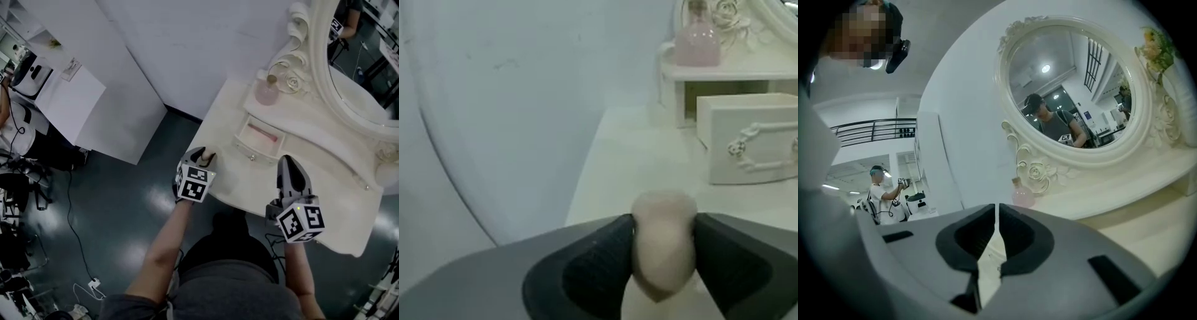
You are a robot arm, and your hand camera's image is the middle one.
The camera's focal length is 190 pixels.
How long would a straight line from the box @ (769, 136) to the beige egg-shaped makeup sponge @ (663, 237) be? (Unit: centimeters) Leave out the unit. 12.2
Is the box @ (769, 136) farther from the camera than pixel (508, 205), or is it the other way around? pixel (508, 205)
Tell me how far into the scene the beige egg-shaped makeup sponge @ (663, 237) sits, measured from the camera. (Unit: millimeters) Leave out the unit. 93
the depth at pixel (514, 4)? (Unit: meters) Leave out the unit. 0.315
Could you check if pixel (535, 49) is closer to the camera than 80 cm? Yes
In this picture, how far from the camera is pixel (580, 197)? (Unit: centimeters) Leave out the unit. 19.0
